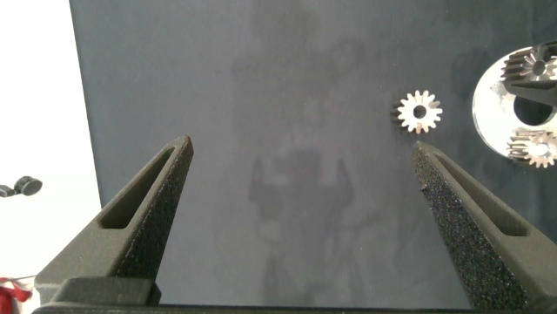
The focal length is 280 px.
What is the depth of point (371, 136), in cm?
36.8
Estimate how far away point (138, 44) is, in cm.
38.3
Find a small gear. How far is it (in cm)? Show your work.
Location: (419, 109)
Endpoints: (397, 116), (438, 108)
Apparent size = sqrt((438 - 397)^2 + (116 - 108)^2) = 42 px
Physical size ≈ 4.8 cm
Distance from the camera = focal length * physical size / apparent size = 280 * 4.8 / 42 = 32.0 cm
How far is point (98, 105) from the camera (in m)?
0.39
